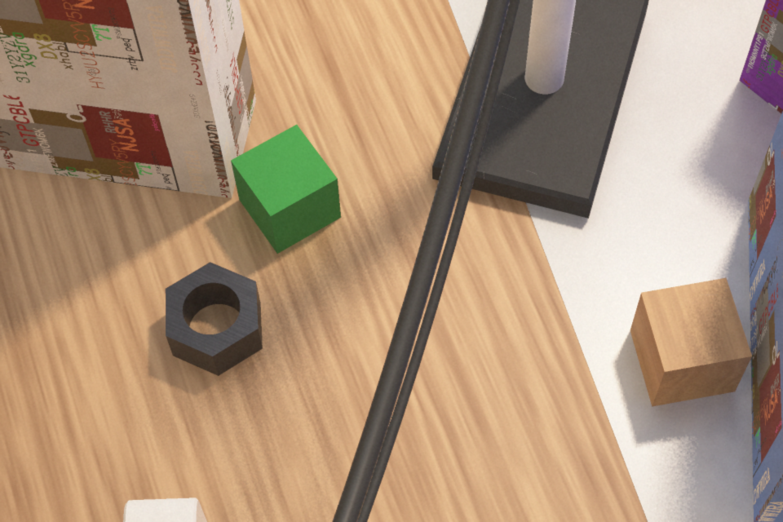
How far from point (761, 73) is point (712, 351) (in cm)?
15.5

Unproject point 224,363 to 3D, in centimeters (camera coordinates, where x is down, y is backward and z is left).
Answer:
(4.3, -62.1, 7.0)

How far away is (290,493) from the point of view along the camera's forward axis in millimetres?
602

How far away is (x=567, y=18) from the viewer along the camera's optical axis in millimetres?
627

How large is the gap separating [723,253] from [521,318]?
96 mm

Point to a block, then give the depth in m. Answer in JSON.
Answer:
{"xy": [287, 188], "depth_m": 0.631}

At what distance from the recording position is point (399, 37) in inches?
27.92

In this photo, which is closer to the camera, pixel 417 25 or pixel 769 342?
pixel 769 342

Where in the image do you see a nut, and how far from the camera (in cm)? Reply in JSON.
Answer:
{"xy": [202, 295], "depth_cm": 63.3}

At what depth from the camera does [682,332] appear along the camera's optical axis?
59.3cm

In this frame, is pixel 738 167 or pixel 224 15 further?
pixel 738 167

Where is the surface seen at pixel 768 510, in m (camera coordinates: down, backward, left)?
(0.097, -0.573, -0.146)

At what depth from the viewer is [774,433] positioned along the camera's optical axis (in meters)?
0.565

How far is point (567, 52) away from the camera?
25.75 inches

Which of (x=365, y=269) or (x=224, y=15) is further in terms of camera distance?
(x=365, y=269)

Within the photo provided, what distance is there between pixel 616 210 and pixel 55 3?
26.1 cm

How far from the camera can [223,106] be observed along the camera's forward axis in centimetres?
62.4

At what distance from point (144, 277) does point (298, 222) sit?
7.3 cm

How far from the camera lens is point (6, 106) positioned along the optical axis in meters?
0.629
